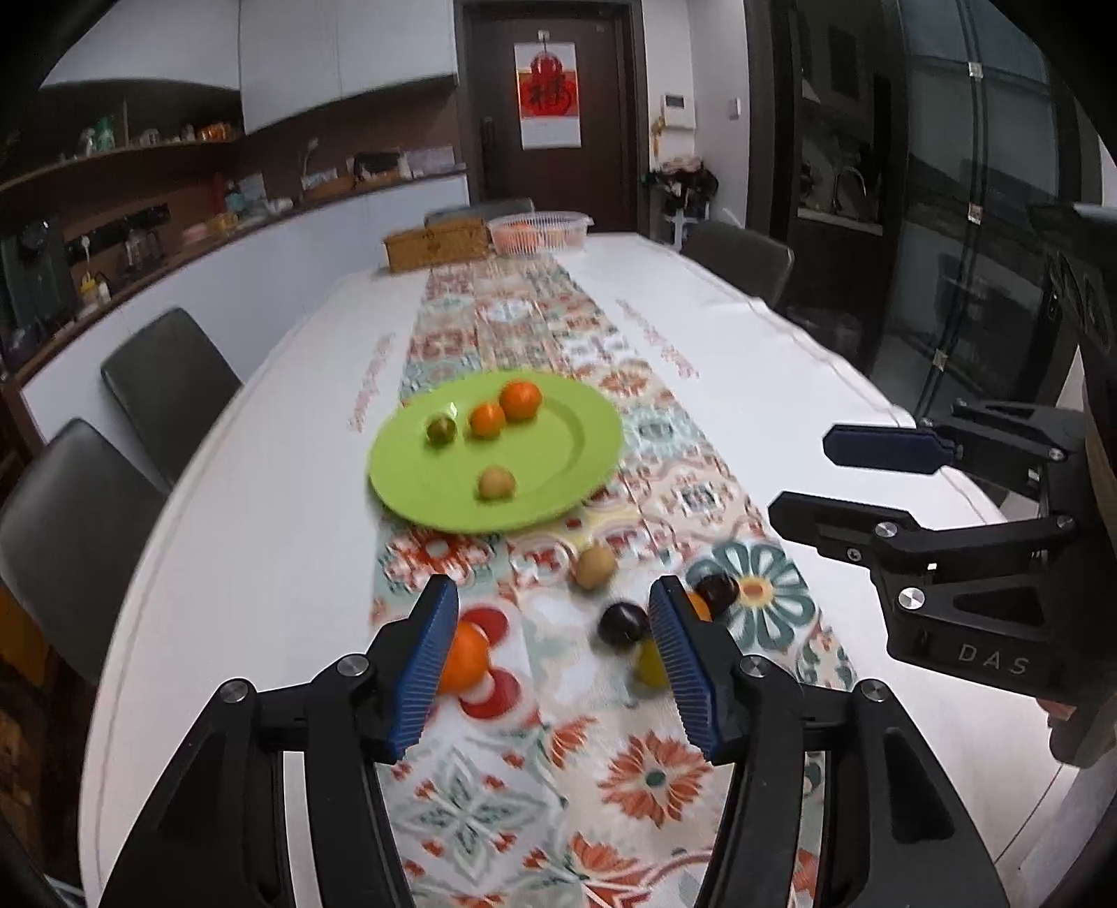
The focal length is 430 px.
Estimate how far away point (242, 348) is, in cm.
116.7
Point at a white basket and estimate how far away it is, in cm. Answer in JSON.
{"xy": [541, 231], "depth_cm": 91.7}
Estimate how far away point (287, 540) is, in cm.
31.1
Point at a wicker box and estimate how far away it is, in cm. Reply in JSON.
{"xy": [455, 241], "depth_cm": 92.0}
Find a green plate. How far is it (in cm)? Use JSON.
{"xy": [560, 455], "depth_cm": 36.2}
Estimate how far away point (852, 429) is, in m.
0.14
